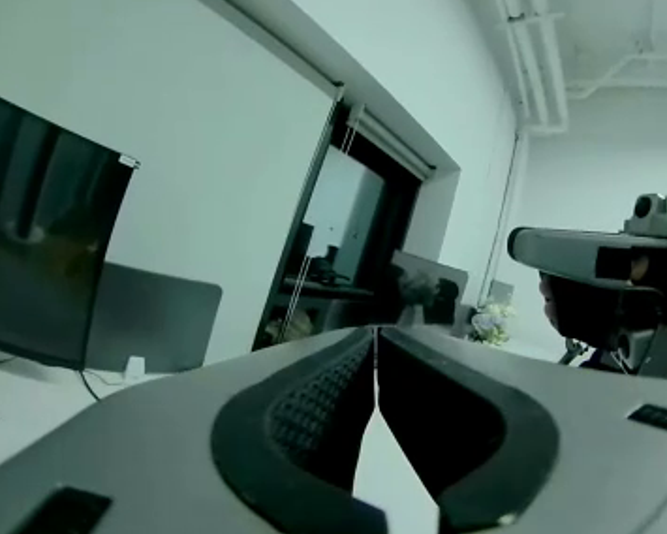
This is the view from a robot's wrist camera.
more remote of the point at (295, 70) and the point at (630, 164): The point at (630, 164)
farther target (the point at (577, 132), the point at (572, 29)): The point at (577, 132)
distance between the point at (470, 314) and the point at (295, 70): 1.93 m
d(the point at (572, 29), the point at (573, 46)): 0.22 m
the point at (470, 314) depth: 1.98 m
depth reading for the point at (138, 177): 0.68 m
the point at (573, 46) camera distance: 1.59 m
